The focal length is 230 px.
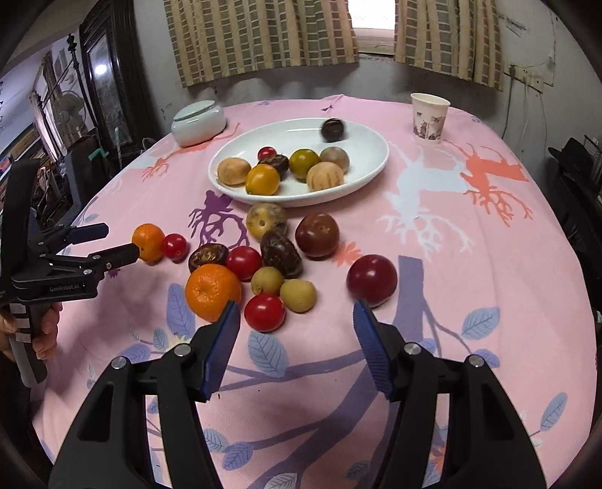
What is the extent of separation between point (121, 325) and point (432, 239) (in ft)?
1.107

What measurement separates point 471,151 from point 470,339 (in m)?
0.344

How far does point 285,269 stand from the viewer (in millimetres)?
184

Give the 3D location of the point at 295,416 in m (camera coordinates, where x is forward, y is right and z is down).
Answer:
(0.126, -0.002, 0.116)

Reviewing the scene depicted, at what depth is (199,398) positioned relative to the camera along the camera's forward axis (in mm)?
60

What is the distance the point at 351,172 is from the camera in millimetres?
289

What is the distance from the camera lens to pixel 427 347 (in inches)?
5.60

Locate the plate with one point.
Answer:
(373, 165)

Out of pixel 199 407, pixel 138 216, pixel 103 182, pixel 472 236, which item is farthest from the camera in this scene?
pixel 103 182

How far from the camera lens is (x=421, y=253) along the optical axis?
19.7cm

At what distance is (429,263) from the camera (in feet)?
0.620

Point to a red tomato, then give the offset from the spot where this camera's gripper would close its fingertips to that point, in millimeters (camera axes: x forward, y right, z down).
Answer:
(264, 312), offset (31, -25, 12)

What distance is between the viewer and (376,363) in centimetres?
8.1

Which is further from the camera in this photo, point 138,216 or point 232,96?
point 232,96

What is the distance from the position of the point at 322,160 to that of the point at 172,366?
0.268m

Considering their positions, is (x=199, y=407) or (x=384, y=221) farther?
(x=384, y=221)

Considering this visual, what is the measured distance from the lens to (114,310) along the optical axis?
197mm

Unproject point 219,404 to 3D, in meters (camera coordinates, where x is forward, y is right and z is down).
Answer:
(0.133, -0.058, 0.117)

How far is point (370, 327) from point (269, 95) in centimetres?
119.6
